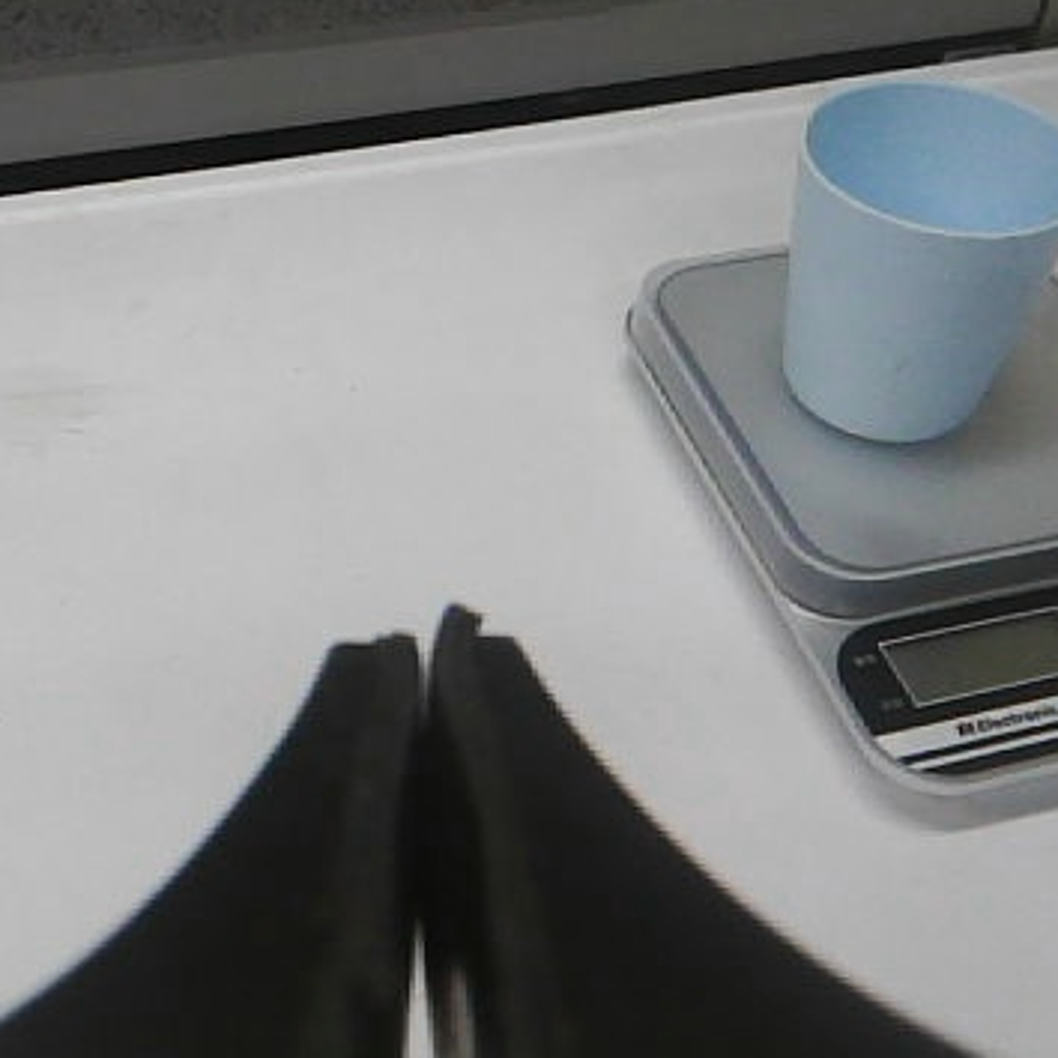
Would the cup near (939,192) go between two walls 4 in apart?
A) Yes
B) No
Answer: A) Yes
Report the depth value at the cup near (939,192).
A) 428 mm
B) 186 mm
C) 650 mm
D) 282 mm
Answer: A) 428 mm
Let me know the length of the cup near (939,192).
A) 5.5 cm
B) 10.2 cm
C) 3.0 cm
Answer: B) 10.2 cm
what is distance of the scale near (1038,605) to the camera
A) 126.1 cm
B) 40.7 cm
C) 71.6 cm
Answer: B) 40.7 cm
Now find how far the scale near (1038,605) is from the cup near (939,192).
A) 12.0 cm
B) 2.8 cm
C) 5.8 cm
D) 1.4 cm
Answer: A) 12.0 cm
